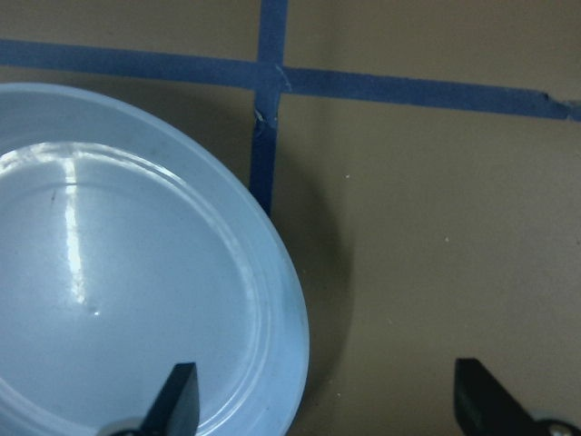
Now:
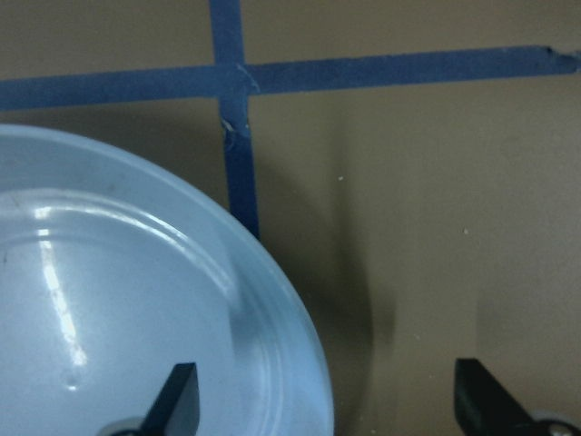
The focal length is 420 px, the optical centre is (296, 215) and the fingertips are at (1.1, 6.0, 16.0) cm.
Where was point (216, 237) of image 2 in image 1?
[234, 209]
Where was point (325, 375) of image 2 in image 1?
[306, 340]
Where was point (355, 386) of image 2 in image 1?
[329, 352]
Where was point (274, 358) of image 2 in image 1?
[266, 318]
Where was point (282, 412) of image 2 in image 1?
[265, 365]
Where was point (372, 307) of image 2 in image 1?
[355, 290]
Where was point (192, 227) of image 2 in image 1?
[215, 197]
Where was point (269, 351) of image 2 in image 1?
[262, 312]
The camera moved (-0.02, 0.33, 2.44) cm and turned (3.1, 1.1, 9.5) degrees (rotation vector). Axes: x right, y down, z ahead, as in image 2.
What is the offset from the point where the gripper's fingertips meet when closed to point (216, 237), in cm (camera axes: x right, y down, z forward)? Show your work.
Match in image 1: (234, 209)
Lens distortion: small
Corrected for the turn = (234, 209) rotated by (-3.1, -1.1, -9.5) degrees = (227, 243)
Parallax in x = 227 - 216 = 11 px
Pixels from centre = 227 - 296 = -69 px
Depth = (focal length × move right - pixels from centre × move ahead) / parallax = (420 × (-0.02) - (-69) × 2.44) / 11 = (-8.4 - (-168.36)) / 11 = 159.96 / 11 = 14.5 cm
Right of the camera = (x - centre x) × depth / focal length = (216 - 296) × 14.5 / 420 = -2.8 cm
Down from the camera = (y - centre y) × depth / focal length = (237 - 215) × 14.5 / 420 = 0.8 cm
From the fingertips = (right, down, depth) - fingertips = (-2.8, 0.8, 14.5) - (1.1, 6.0, 16.0) = (-3.9, -5.2, -1.5) cm
Is that point where the fingertips would close? no
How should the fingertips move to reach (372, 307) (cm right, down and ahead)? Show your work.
Match in image 1: (355, 290)
Lens distortion: small
Corrected for the turn = (355, 290) rotated by (-3.1, -1.1, -9.5) degrees = (361, 303)
Parallax in x = 361 - 372 = -11 px
Pixels from centre = 361 - 296 = 65 px
Depth = (focal length × move right - pixels from centre × move ahead) / parallax = (420 × (-0.02) - 65 × 2.44) / (-11) = (-8.4 - 158.6) / (-11) = -167 / (-11) = 15.2 cm
Right of the camera = (x - centre x) × depth / focal length = (372 - 296) × 15.2 / 420 = 2.8 cm
Down from the camera = (y - centre y) × depth / focal length = (307 - 215) × 15.2 / 420 = 3.3 cm
From the fingertips = (right, down, depth) - fingertips = (2.8, 3.3, 15.2) - (1.1, 6.0, 16.0) = (1.7, -2.7, -0.8) cm
Is that point where the fingertips would close? no
